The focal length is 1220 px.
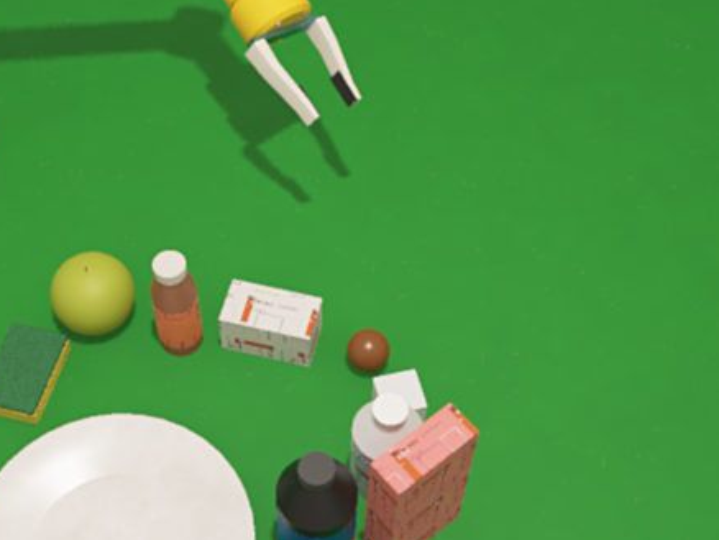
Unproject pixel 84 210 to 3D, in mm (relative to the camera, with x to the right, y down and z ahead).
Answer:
(-299, -64, 1312)

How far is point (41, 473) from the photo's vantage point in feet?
3.679

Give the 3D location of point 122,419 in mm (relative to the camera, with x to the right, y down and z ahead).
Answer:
(-225, 142, 1147)

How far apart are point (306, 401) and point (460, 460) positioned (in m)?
0.229

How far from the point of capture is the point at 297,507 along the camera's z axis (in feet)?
3.266

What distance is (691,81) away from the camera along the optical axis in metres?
1.446

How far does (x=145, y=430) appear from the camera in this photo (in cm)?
114.5

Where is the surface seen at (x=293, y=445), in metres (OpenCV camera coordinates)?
(-0.063, 0.167, 1.161)

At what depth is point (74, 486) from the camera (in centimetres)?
112.4

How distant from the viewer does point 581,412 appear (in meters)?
1.191

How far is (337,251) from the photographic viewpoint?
4.236 feet

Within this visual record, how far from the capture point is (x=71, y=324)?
1.182 m

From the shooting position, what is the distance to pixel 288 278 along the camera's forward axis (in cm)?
127.0
